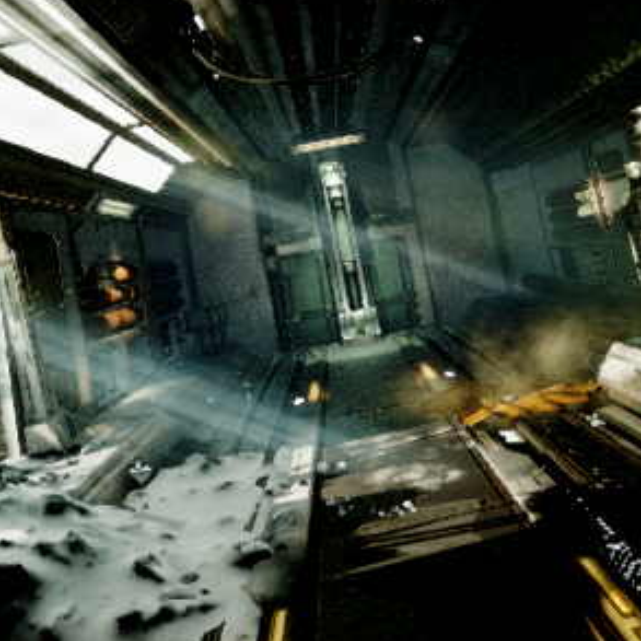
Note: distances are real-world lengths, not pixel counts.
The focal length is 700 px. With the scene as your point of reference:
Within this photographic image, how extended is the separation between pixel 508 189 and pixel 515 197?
245 millimetres

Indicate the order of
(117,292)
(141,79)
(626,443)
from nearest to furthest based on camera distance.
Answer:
1. (626,443)
2. (141,79)
3. (117,292)

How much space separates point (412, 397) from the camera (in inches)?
370

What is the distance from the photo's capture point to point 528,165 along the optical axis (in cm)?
1563

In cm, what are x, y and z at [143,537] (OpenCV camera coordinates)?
(-126, 148, 537)

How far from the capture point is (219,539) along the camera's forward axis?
5.58m

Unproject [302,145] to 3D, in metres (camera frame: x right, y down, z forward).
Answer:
(-0.39, -3.91, 15.07)

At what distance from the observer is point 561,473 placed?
19.4 feet

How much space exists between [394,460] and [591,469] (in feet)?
5.98

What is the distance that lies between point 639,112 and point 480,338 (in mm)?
7007

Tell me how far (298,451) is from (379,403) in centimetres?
202

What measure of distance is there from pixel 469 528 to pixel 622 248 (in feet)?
27.0

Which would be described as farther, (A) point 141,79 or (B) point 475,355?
(B) point 475,355

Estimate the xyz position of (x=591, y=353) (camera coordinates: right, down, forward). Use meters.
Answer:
(3.21, 0.32, 8.58)

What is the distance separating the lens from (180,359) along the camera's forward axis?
1432 centimetres

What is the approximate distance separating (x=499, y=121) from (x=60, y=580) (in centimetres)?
993

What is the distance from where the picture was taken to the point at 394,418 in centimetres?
842

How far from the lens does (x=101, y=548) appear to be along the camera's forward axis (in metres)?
5.02

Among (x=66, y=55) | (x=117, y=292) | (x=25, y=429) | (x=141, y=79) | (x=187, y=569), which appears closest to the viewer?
(x=187, y=569)

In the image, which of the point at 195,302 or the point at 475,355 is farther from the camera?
the point at 195,302

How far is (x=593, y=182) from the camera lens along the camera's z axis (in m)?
12.2

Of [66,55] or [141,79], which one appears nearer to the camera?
[66,55]

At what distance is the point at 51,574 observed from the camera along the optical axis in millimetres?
4653
